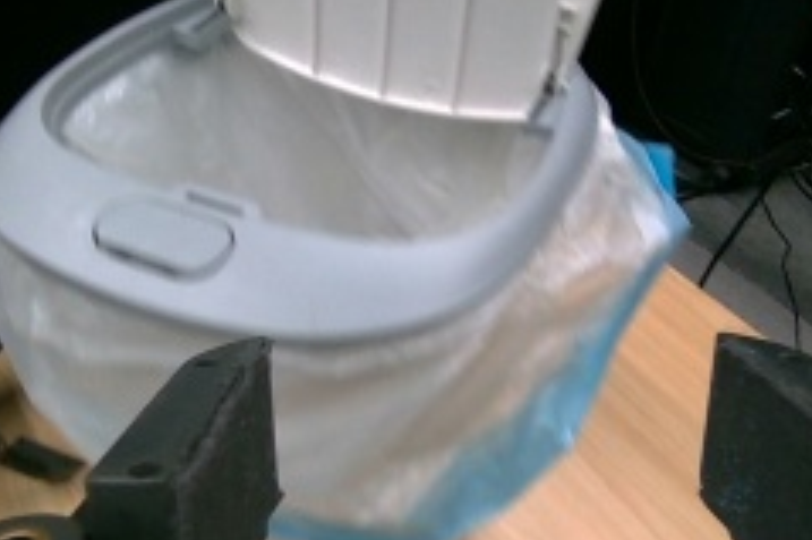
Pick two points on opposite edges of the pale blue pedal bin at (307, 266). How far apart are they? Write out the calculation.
Physical size ≈ 23.7 cm
Edges: (155, 8), (571, 443)
Size in pixels = √((571 - 155)² + (443 - 8)²) = 602 px
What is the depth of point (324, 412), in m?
0.212
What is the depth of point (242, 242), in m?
0.201
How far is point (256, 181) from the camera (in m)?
0.361
